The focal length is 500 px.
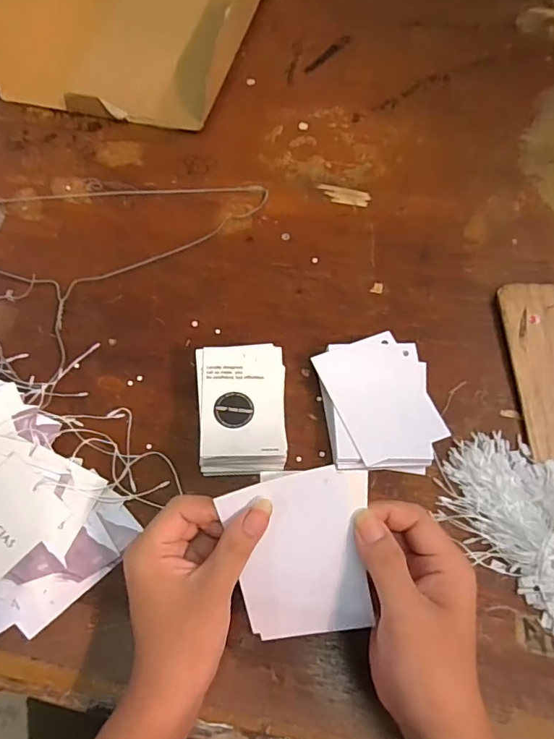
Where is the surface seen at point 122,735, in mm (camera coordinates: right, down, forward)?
(-84, 198, 251)

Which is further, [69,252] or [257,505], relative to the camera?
[69,252]

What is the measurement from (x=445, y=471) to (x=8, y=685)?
0.340m

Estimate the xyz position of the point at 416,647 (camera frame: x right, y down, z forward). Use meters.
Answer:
(0.070, 0.141, 0.248)

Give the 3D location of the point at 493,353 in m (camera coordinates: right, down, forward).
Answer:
(0.181, -0.012, 0.441)

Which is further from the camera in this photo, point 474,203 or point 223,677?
point 474,203

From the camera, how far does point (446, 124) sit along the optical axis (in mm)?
581

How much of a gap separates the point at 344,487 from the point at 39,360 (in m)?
0.290

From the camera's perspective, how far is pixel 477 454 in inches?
15.30

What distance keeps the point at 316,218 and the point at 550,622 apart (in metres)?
0.390

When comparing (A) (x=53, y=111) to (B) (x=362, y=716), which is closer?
(B) (x=362, y=716)

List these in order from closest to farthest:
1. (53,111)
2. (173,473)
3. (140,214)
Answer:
(173,473) → (140,214) → (53,111)

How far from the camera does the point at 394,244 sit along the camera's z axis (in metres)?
0.497

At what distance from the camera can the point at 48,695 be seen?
297mm

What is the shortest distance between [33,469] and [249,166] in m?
0.375

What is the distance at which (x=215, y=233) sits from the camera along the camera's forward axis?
1.635 ft

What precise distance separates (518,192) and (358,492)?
39.6 centimetres

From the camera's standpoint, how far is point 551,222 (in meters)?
0.514

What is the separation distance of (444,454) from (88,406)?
28.7cm

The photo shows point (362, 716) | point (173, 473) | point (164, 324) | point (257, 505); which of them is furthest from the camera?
point (164, 324)

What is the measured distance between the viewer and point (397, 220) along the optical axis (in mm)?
511

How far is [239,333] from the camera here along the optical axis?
1.459ft

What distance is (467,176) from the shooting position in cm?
54.1
